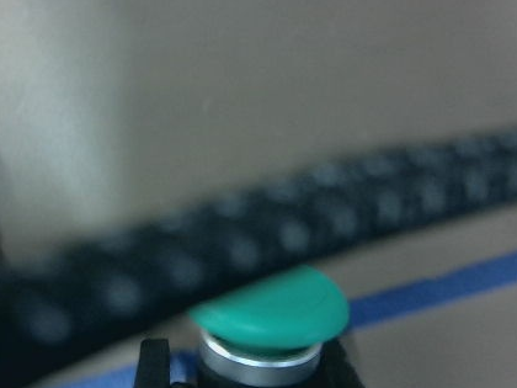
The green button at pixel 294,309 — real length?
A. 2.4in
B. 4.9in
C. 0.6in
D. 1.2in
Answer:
D
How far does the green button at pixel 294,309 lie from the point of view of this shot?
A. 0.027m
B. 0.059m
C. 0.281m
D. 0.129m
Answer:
D
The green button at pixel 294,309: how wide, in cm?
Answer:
1.7cm
